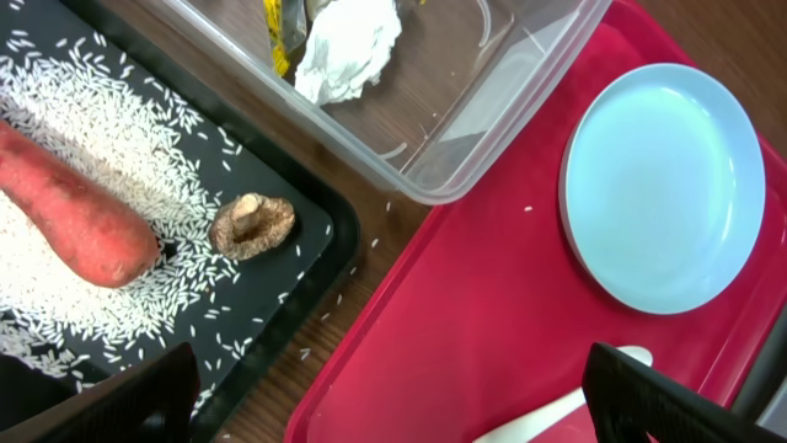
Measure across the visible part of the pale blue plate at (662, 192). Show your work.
True size: about 18.8 cm
Edges: (662, 64), (662, 313)
Apparent size = 313 - 64 = 249 px
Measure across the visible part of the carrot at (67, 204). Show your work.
True size: about 3.3 cm
Edges: (45, 237), (86, 179)
Apparent size = sqrt((86 - 45)^2 + (237 - 179)^2) = 71 px
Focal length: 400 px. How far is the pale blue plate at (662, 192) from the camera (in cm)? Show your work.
Depth = focal length * true size / apparent size = 400 * 18.8 / 249 = 30.2 cm
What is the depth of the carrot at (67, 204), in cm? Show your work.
Depth = focal length * true size / apparent size = 400 * 3.3 / 71 = 18.6 cm
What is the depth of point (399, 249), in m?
0.27
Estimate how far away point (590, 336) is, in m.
0.30
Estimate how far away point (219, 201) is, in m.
0.23
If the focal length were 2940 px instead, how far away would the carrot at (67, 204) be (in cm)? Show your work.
Depth = focal length * true size / apparent size = 2940 * 3.3 / 71 = 136.6 cm
